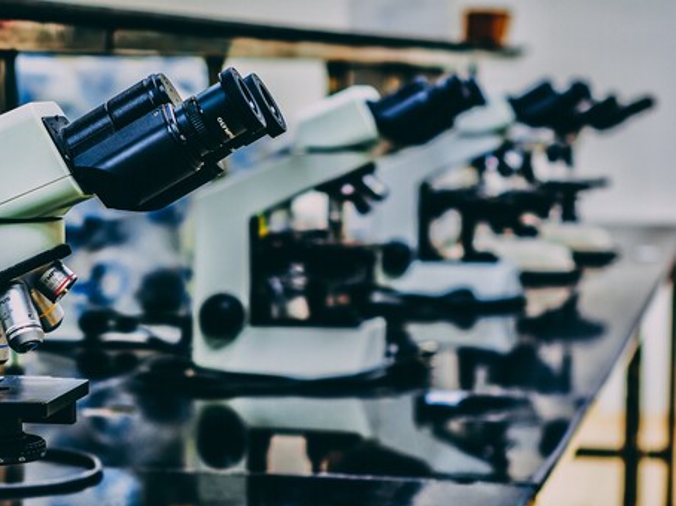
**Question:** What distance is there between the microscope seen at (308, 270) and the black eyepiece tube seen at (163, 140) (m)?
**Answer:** 1.06 meters

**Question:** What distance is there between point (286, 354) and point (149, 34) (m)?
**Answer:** 0.38 meters

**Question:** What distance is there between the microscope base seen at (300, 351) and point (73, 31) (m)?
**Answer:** 0.46 meters

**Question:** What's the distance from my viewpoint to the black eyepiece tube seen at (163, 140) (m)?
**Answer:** 1.41 meters

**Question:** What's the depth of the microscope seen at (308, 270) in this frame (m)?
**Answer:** 2.46 meters

